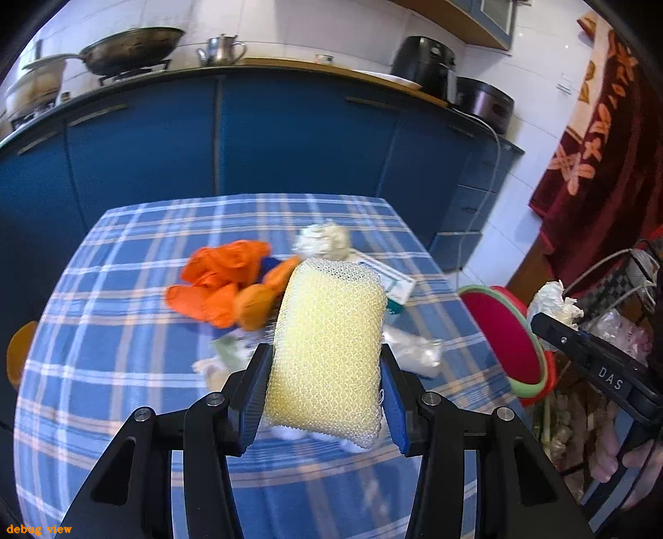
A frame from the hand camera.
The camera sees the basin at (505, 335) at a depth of 44 cm.
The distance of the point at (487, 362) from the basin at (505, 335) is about 29 cm.
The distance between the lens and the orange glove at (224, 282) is 20 cm.
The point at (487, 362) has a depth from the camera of 24 cm.
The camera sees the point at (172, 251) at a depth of 28 cm.
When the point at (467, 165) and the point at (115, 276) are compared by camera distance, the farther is the point at (467, 165).
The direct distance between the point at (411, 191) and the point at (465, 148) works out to 29 cm.
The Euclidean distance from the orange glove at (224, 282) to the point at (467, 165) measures 98 cm.
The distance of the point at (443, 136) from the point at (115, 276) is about 90 cm.
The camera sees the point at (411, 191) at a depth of 79 cm.
